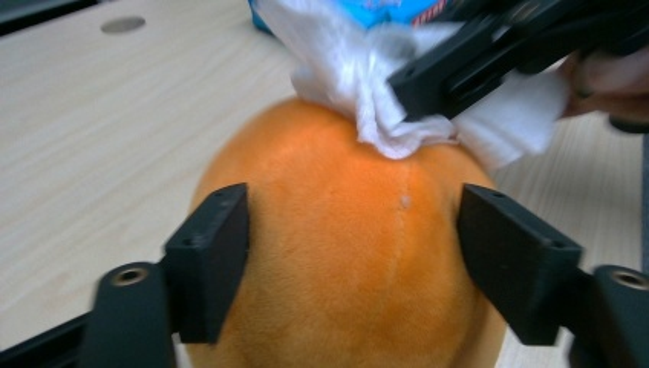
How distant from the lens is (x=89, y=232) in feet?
0.62

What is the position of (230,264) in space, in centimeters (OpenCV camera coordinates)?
(-2.1, 1.8, 7.4)

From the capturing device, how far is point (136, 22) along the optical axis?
1.276 feet

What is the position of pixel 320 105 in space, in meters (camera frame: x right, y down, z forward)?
(-0.001, -0.027, 0.114)

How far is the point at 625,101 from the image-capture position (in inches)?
5.34

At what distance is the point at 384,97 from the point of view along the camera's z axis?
9.7 centimetres

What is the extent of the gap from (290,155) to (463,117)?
0.184 ft

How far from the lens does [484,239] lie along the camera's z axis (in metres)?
0.08

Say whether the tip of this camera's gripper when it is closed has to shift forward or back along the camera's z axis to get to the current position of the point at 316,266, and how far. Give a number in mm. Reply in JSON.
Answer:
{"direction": "back", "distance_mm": 22}

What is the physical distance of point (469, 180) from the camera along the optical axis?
0.11 m

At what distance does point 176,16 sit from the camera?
1.310 feet

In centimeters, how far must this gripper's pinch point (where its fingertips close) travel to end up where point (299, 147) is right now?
2.7

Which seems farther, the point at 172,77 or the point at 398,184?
the point at 172,77

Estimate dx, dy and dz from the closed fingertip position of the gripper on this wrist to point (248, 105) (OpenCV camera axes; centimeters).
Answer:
(-7.2, -7.1, 16.1)

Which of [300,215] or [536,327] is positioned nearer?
[536,327]

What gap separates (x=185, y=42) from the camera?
0.35 meters

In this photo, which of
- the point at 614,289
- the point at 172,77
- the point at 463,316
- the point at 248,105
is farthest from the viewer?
the point at 172,77

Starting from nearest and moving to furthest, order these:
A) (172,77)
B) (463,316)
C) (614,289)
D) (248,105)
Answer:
(614,289) → (463,316) → (248,105) → (172,77)

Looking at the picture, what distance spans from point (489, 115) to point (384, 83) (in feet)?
0.12

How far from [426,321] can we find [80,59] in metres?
0.40

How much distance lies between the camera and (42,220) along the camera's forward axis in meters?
0.20

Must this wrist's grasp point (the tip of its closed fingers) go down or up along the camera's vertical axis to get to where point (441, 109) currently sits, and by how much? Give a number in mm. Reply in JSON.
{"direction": "up", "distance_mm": 29}

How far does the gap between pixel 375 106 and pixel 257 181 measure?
1.59 inches

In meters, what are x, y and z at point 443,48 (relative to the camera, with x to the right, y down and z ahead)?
(0.034, -0.039, 0.095)

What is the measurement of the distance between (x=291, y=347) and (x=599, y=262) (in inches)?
7.00

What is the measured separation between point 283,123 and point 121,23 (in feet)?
1.28

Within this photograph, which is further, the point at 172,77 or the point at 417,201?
the point at 172,77
